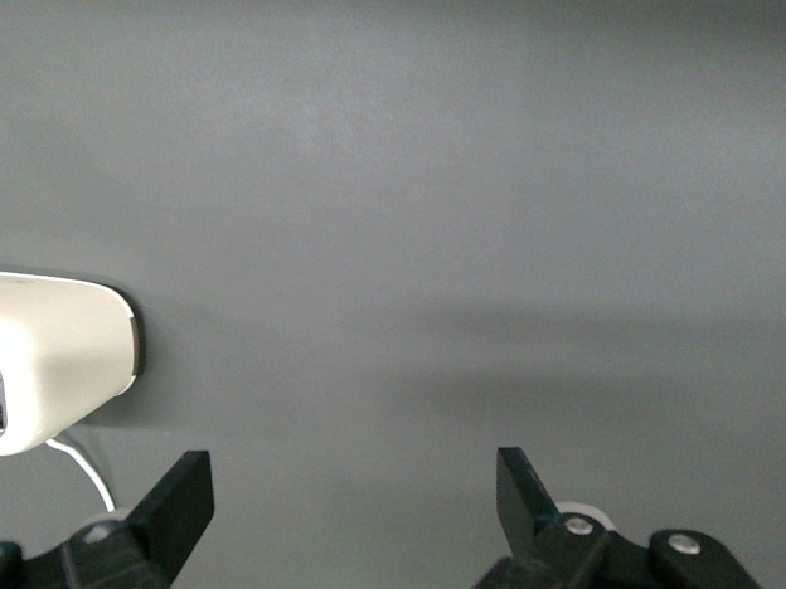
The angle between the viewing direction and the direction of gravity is 13 deg.
